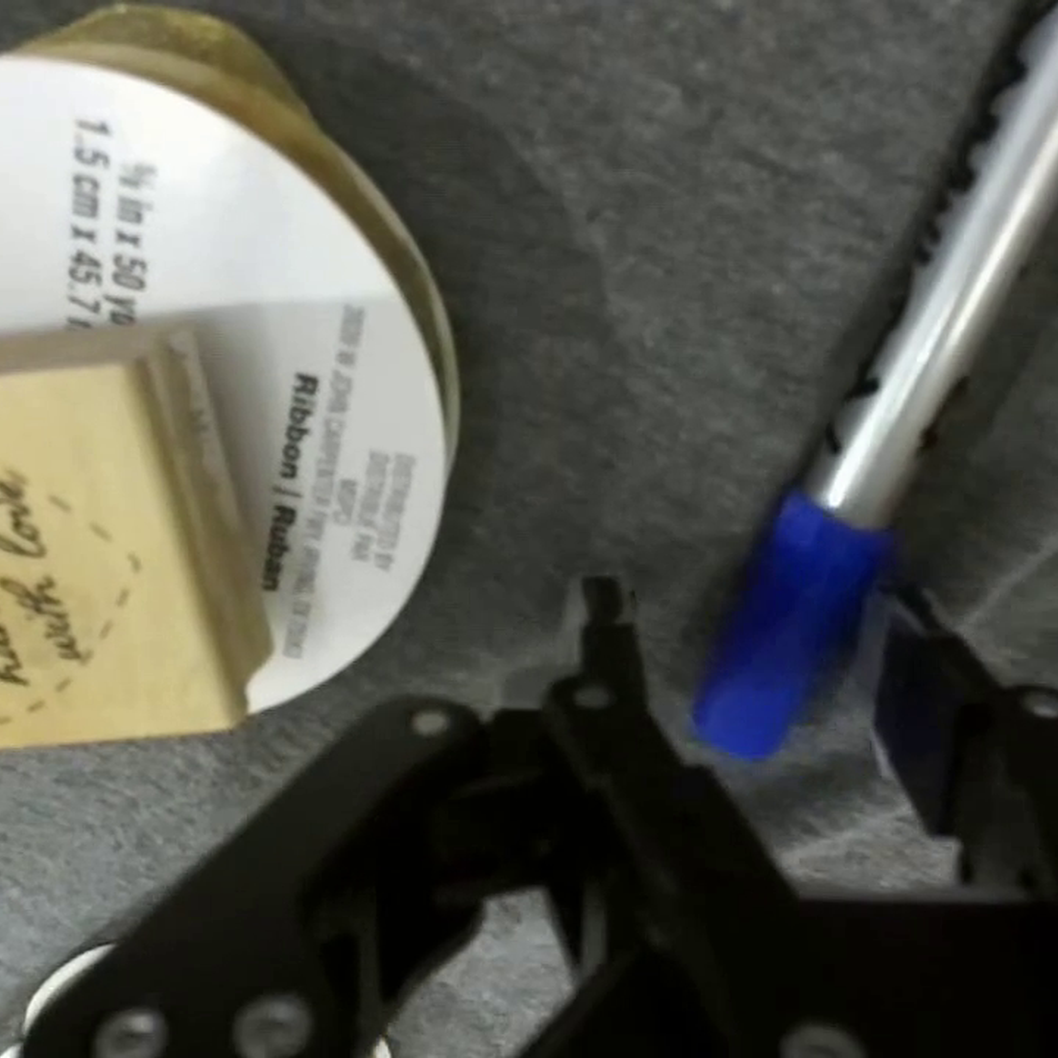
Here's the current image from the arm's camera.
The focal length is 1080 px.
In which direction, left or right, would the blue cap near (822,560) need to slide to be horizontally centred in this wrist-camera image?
left
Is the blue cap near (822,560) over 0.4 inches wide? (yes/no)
yes
